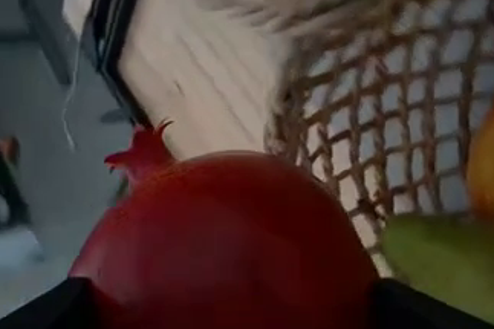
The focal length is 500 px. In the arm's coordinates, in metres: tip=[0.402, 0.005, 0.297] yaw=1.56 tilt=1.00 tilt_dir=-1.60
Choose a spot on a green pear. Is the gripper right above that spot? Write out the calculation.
Green pear: at (481, 268)
Where the gripper would land: (238, 304)
Error right in the image ~ -0.034 m, ignoring height (the point only appears right of the landing spot because of the viewpoint)
Error up in the image ~ -0.051 m, ignoring height (the point only appears above the landing spot because of the viewpoint)
Image right, in the arm's axes = (cos(yaw), sin(yaw)) = (cos(1.56), sin(1.56)) = (0.011, 1.000)
Image up, in the arm's axes = (-sin(yaw), cos(yaw)) = (-1.000, 0.011)
Move = error right * image right + error up * image up = -0.034 * (0.011, 1.000) + (-0.051) * (-1.000, 0.011) = (0.051, -0.035) m
Target = tip + move = (0.402, 0.005) + (0.051, -0.035) = (0.453, -0.030) m
Distance to move = sqrt(0.051**2 + (-0.035)**2) = 0.062 m
Lined up (within 0.02 m)? 0.062 >= 0.02, so no
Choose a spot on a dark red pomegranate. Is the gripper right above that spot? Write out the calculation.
Dark red pomegranate: at (227, 312)
Where the gripper would land: (238, 304)
Error right in the image ~ 0.011 m, ignoring height (the point only appears left of the landing spot because of the viewpoint)
Error up in the image ~ 0.007 m
Image right, in the arm's axes = (cos(yaw), sin(yaw)) = (cos(1.56), sin(1.56)) = (0.011, 1.000)
Image up, in the arm's axes = (-sin(yaw), cos(yaw)) = (-1.000, 0.011)
Move = error right * image right + error up * image up = 0.011 * (0.011, 1.000) + 0.007 * (-1.000, 0.011) = (-0.007, 0.011) m
Target = tip + move = (0.402, 0.005) + (-0.007, 0.011) = (0.395, 0.016) m
Distance to move = sqrt((-0.007)**2 + 0.011**2) = 0.013 m
Lined up (within 0.02 m)? 0.013 < 0.02, so yes
